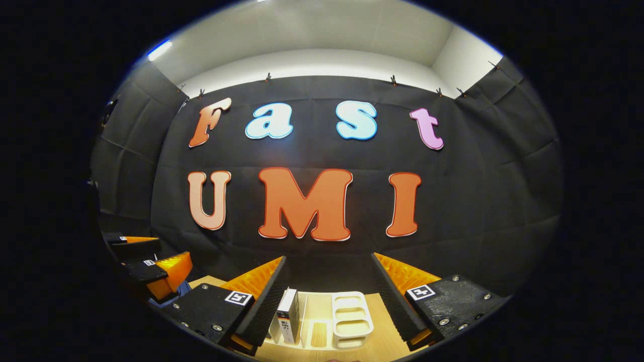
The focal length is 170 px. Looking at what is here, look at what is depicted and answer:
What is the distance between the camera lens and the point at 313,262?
566mm

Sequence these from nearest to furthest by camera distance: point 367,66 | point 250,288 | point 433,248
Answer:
point 250,288
point 433,248
point 367,66

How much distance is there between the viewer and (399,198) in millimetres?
558

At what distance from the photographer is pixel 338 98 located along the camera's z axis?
64.0 centimetres

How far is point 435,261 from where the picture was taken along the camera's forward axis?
0.527m

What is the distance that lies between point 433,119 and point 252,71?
1.088 meters

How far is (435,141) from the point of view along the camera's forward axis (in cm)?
59.4

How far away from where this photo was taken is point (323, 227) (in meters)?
0.556

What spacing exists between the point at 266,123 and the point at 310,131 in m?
0.210

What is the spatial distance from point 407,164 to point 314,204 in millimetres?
403

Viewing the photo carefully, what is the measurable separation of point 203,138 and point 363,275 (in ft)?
3.374

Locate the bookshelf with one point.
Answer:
(352, 319)

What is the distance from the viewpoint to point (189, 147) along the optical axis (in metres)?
0.599

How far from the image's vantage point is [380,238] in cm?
55.2

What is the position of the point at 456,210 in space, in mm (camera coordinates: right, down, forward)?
(609, 133, 551)

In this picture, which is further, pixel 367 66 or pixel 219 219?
pixel 367 66

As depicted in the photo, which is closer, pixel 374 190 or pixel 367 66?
pixel 374 190

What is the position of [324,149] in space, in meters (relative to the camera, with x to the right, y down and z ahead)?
(0.002, -0.152, 0.591)
